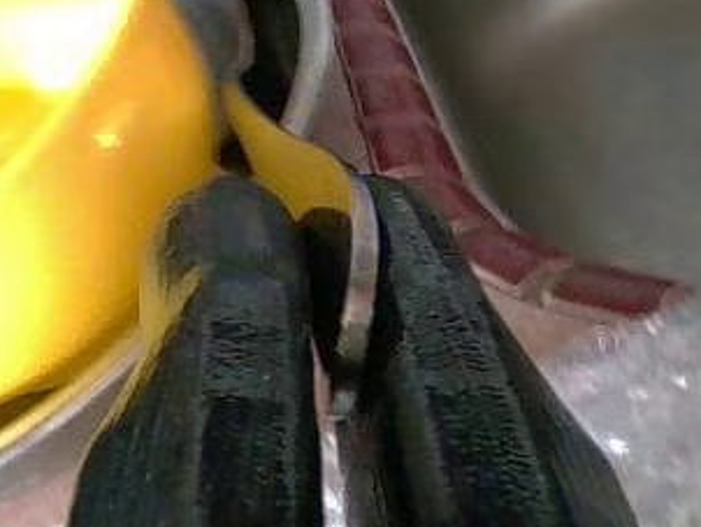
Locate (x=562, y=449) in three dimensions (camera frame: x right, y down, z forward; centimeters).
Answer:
(1.4, 1.3, 6.8)

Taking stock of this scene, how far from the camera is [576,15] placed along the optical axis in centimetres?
41.2

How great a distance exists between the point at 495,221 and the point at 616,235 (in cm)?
18.2

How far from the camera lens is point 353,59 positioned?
8.40 inches

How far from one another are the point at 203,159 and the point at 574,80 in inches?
10.66

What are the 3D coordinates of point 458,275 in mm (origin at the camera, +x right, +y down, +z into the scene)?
(9, 1, 80)

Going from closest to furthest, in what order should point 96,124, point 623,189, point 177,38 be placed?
point 96,124
point 177,38
point 623,189

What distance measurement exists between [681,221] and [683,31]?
0.102 meters

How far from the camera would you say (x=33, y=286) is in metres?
0.138

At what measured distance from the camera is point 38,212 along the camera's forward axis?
0.437 ft

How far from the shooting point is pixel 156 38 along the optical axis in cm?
15.0

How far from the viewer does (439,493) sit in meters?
0.064

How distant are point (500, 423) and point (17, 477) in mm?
108

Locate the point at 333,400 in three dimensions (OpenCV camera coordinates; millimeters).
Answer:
(-2, 11, 79)

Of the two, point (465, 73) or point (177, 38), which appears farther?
point (465, 73)

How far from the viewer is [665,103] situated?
1.244 feet

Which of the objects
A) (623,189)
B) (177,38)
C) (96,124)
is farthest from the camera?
(623,189)

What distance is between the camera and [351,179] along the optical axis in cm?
9.1

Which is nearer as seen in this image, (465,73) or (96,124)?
(96,124)

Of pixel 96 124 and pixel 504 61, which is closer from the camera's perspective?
pixel 96 124

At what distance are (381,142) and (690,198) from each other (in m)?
0.194

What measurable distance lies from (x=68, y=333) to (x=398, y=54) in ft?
0.357

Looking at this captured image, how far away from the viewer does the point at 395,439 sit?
0.227 feet
